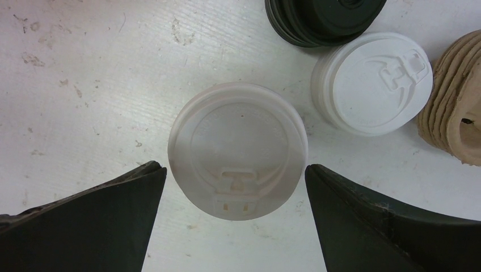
[request] Is the robot's tool lined up with the white lid at (237, 139), allowing 1 inch of error?
[reply] yes
[request] How much more forward travel do the fingers need to be level with the white lid at (237, 139)? I need it in inches.
[reply] The white lid at (237, 139) is 0.4 inches ahead.
